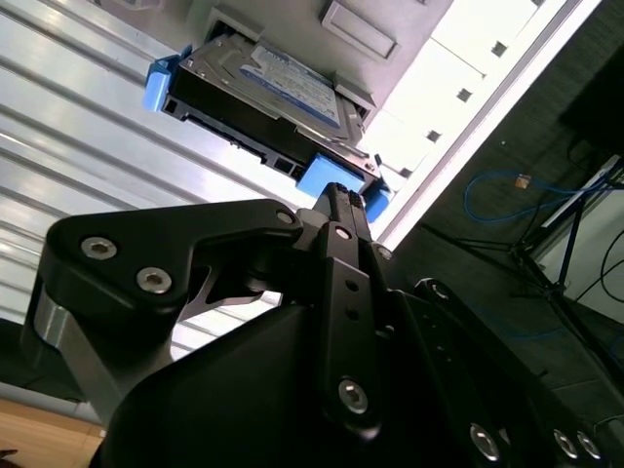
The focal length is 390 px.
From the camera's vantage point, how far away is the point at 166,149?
1.100ft

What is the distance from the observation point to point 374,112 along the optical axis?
0.314 meters

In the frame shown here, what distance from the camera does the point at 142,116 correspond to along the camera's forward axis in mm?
320

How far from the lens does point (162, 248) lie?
3.22 inches

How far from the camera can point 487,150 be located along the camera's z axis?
1171 mm

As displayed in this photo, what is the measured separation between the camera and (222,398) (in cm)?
6.2

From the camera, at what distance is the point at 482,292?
1458 millimetres

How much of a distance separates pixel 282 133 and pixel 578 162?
1.335m

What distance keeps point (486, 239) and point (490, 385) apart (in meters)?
1.374

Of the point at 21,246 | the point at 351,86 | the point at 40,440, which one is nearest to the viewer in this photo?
the point at 351,86

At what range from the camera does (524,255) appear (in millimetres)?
1237

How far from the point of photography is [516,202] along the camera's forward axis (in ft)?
4.156

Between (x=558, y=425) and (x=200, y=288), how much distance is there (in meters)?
0.088

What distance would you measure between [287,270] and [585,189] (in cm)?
112.3

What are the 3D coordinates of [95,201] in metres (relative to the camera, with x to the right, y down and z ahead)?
(-0.204, -0.029, 0.362)

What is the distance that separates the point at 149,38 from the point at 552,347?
1.865 m

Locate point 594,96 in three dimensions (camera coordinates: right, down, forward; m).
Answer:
(0.799, -0.383, 1.076)

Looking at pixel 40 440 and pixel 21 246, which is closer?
pixel 21 246

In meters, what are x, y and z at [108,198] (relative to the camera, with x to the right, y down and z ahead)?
(-0.191, -0.032, 0.361)

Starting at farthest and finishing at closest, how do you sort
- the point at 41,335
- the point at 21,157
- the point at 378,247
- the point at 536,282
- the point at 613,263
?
the point at 613,263
the point at 536,282
the point at 21,157
the point at 378,247
the point at 41,335

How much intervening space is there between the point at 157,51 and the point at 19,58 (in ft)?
0.352

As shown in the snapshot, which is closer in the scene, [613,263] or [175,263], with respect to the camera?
[175,263]

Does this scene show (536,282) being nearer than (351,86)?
No
